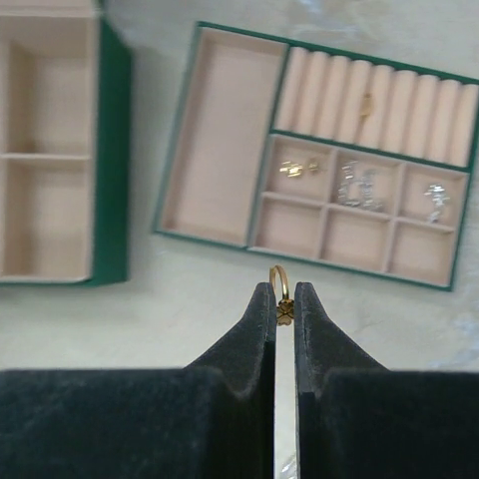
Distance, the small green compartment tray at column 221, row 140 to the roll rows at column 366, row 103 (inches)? approximately 4.3 inches
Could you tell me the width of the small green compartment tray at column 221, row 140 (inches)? approximately 6.0 inches
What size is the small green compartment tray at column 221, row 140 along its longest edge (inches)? approximately 8.4 inches
